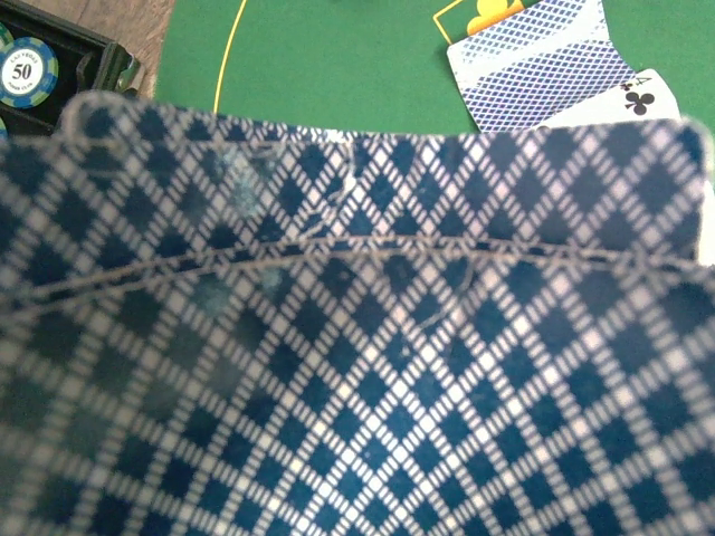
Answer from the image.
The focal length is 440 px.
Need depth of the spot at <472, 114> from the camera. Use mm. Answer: 241
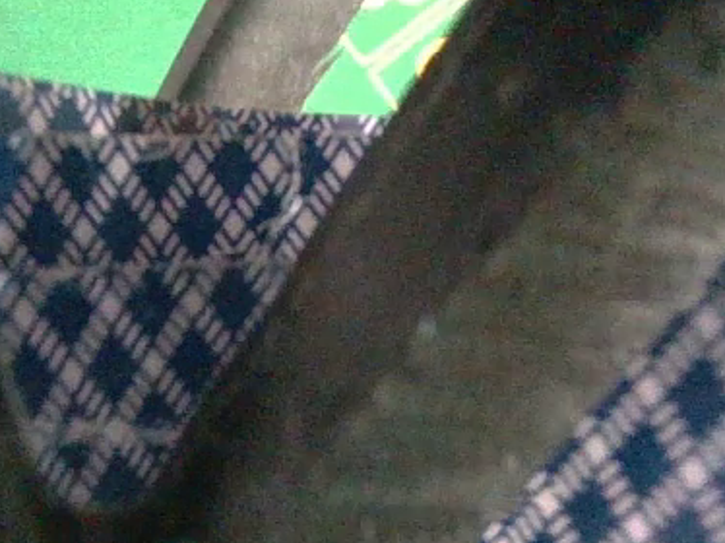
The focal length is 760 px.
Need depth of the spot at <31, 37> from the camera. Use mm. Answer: 257
